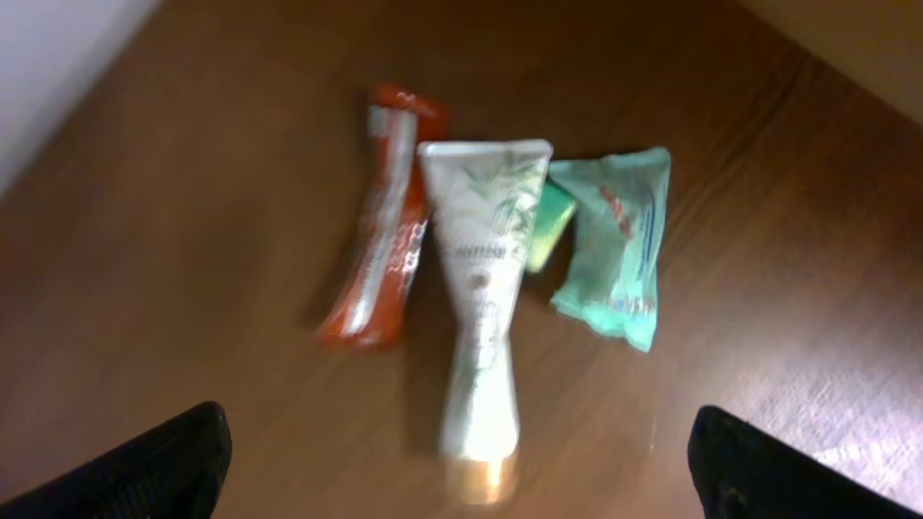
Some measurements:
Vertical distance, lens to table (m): 0.323
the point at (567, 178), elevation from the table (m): 0.029
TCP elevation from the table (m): 0.226
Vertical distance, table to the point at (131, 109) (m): 0.000
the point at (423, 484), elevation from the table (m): 0.000
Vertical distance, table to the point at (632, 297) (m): 0.043
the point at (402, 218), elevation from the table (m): 0.033
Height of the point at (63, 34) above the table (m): 0.033
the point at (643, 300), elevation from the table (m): 0.040
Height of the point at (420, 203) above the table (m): 0.032
